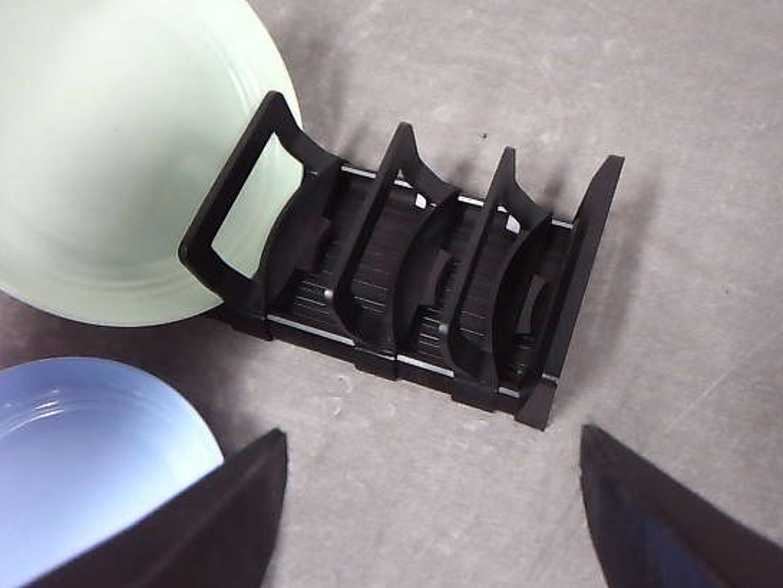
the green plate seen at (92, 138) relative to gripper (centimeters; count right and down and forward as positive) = [-17.2, -2.6, 23.1]
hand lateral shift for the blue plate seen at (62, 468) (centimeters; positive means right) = -19.2
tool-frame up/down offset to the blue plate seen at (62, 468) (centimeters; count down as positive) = 13.5
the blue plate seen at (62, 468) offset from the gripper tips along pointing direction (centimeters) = 17.8
